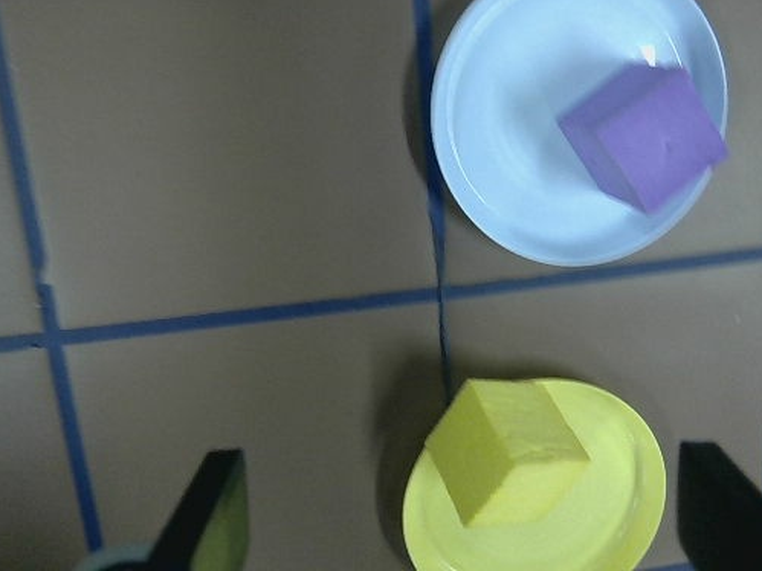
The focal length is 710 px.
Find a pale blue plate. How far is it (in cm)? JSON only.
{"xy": [501, 129], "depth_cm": 43.6}
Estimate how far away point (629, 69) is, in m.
0.43
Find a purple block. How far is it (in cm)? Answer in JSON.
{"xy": [643, 138], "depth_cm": 39.4}
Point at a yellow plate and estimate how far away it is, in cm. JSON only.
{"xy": [619, 507], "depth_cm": 50.7}
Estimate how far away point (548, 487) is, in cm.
40.8
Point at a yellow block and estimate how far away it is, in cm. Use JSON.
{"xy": [507, 451], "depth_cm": 40.0}
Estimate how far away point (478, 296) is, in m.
0.46
